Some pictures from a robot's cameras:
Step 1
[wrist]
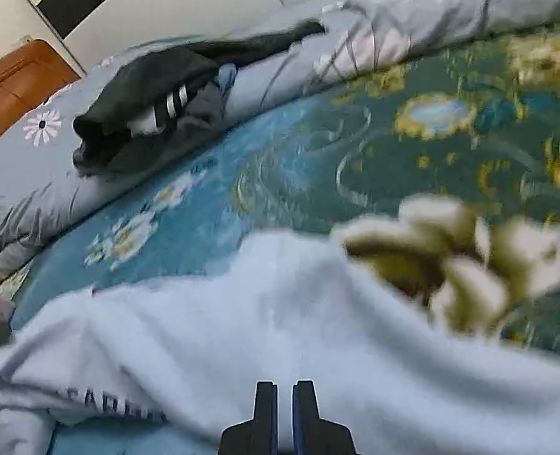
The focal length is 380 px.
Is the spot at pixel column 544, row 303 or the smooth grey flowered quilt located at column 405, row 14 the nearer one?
the spot at pixel column 544, row 303

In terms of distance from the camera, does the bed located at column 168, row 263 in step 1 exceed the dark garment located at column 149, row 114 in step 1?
no

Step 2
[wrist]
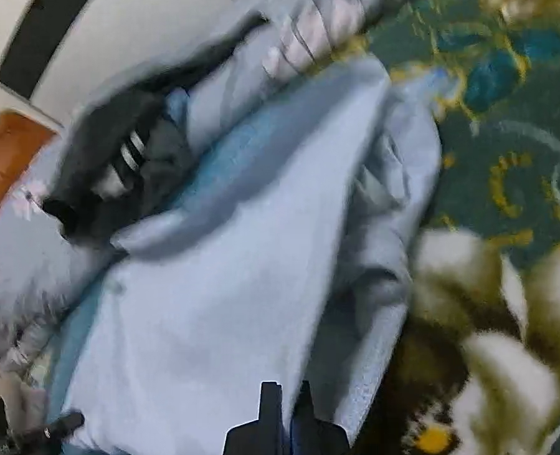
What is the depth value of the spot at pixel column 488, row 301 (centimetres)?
about 12.2 centimetres

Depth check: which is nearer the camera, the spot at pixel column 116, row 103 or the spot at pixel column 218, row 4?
the spot at pixel column 116, row 103

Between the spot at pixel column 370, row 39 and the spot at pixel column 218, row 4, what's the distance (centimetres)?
about 144.1 centimetres

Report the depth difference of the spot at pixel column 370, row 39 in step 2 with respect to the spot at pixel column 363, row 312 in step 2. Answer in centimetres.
about 17.4 centimetres

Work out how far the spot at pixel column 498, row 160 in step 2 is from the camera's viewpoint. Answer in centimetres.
about 15.2 centimetres

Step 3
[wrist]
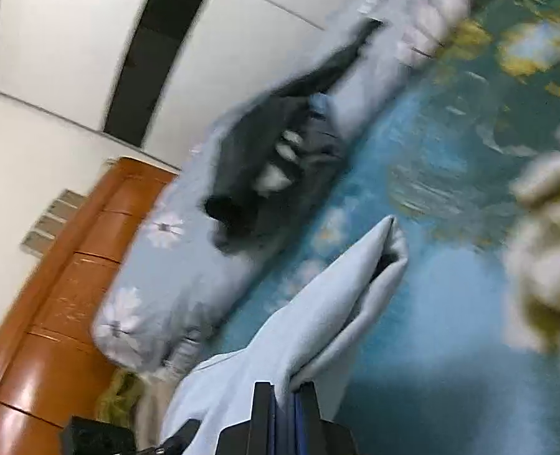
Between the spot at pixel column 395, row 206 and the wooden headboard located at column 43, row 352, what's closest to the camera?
the spot at pixel column 395, row 206

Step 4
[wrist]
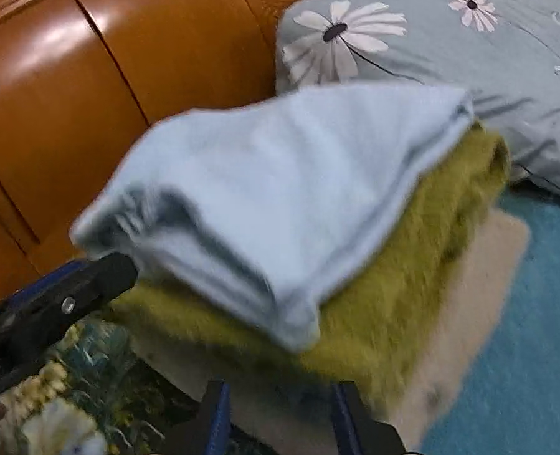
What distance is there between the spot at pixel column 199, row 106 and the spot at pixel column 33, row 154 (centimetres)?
about 30.3 centimetres

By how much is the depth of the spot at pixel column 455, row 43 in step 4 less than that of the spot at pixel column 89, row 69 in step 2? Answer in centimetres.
107.1 centimetres

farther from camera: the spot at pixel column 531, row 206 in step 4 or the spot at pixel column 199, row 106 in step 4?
the spot at pixel column 199, row 106 in step 4

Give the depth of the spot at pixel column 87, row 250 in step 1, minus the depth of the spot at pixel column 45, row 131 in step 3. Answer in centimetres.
-134.8 centimetres

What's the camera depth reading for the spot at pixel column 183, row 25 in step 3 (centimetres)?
about 163.6 centimetres

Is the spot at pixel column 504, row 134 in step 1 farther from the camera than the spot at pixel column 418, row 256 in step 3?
no

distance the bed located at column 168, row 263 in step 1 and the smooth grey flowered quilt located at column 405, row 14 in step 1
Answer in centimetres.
about 39.8 centimetres

